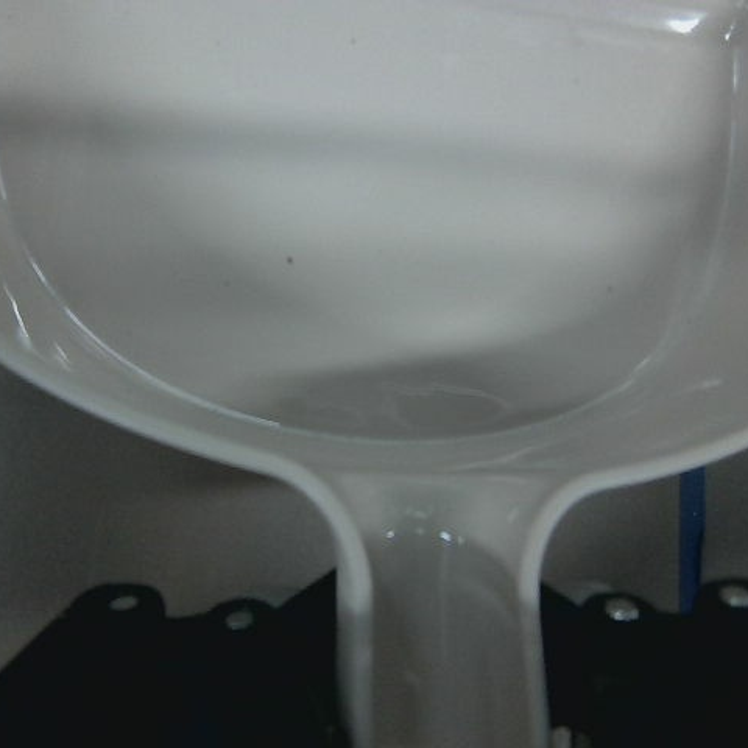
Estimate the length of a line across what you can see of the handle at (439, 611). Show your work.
Real span ≈ 2.9 cm
Opposite edges: (340, 611), (538, 611)
Apparent span = 538 - 340 = 198 px
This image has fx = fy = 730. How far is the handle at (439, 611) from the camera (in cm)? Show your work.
Distance = focal length × real span / apparent span = 730 × 2.9 / 198 = 10.7 cm
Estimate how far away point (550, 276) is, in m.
0.213
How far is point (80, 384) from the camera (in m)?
0.157
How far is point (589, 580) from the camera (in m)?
0.251
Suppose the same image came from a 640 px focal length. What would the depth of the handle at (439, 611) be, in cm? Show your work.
Distance = focal length × real span / apparent span = 640 × 2.9 / 198 = 9.4 cm
